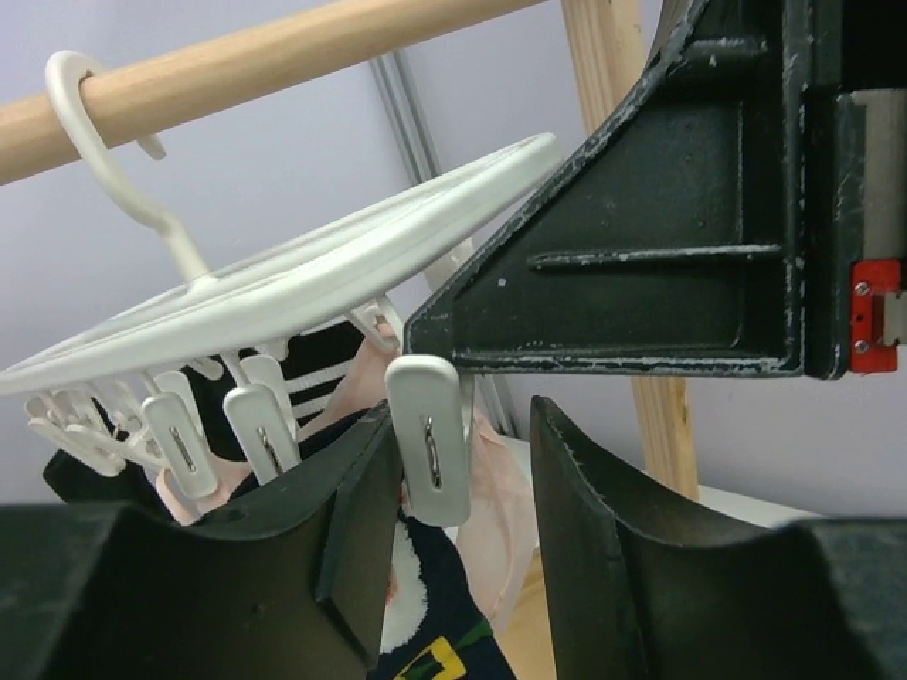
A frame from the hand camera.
> What's the distance between the gripper's fingertips and the white peg at 430,439? Tell me briefly.
From the end effector fingertips to the white peg at 430,439 it is 2.3 cm.
